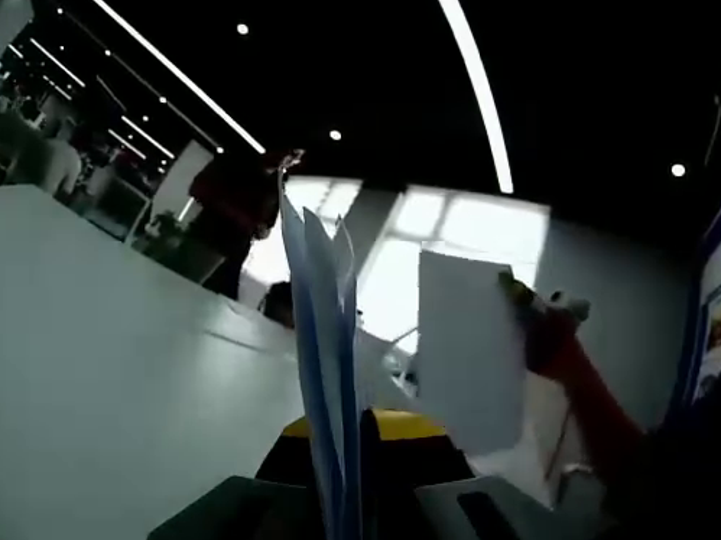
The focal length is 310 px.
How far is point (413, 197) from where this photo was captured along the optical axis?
11.284ft

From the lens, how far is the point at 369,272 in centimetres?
324.6

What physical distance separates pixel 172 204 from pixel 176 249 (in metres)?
4.423

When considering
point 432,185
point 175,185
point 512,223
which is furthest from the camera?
point 175,185

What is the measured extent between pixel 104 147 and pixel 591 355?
24.556 ft

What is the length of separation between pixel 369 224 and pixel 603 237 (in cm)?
257.8

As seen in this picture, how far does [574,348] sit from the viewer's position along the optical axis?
391 millimetres

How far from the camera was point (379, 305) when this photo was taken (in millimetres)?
3003

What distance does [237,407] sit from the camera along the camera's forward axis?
24.9cm

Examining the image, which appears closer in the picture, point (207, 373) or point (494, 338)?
point (207, 373)

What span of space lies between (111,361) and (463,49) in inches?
79.20

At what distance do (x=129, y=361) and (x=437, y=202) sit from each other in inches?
131.71

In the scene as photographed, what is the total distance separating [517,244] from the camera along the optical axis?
8.521 ft

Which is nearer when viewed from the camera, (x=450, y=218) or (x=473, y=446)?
(x=473, y=446)

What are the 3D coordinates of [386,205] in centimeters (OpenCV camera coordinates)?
(31.1, -76.2, 356.5)

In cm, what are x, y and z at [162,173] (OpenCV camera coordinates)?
(-353.8, -170.9, 442.2)

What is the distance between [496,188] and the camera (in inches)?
117.93

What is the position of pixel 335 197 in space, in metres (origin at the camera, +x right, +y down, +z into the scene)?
(-0.331, -0.990, 4.056)

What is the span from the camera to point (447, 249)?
2.944 metres

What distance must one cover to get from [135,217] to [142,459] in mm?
2293

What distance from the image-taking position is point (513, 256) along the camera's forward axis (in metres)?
2.571

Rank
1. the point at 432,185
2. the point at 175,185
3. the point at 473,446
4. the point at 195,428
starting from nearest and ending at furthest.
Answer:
the point at 195,428, the point at 473,446, the point at 432,185, the point at 175,185

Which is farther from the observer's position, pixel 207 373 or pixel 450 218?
pixel 450 218
